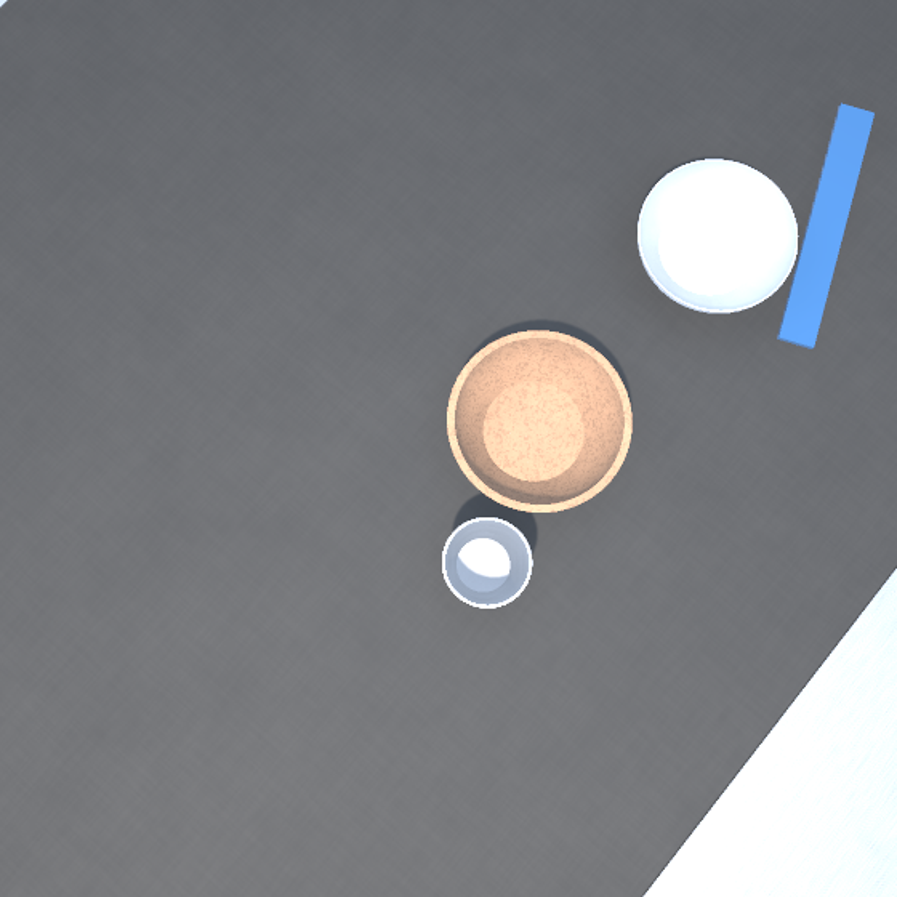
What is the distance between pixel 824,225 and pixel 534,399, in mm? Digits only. 234
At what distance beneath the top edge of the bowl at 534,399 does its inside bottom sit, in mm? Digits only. 40
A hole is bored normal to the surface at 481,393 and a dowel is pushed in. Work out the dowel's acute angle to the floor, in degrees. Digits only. 31
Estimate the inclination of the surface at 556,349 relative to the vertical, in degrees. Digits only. 19
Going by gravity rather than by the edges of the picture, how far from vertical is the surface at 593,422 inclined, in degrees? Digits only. 33
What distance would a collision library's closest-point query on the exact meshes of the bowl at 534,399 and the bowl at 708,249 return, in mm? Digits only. 67
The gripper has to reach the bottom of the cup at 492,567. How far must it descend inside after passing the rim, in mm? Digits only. 57
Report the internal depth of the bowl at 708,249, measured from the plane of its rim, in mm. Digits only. 24
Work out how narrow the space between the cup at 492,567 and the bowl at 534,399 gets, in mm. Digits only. 12
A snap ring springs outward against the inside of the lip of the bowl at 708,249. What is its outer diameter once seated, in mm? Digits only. 103
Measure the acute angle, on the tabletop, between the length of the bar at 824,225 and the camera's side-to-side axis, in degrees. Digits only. 73
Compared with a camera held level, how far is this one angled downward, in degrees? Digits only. 81
